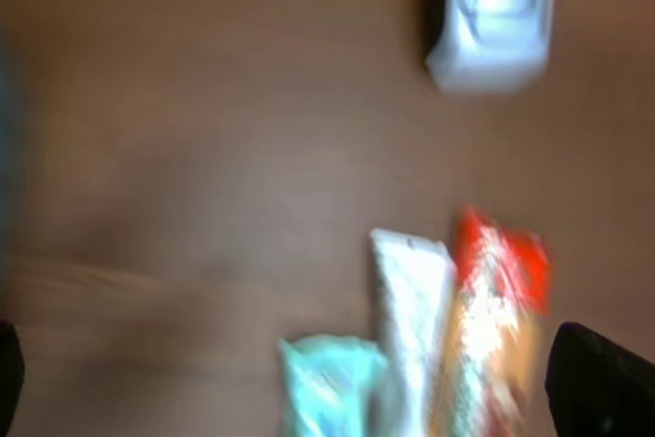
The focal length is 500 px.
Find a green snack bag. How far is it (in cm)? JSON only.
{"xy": [333, 365], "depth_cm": 40.1}
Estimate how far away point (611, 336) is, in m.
0.47
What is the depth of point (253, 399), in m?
0.41
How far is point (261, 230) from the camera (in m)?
0.43
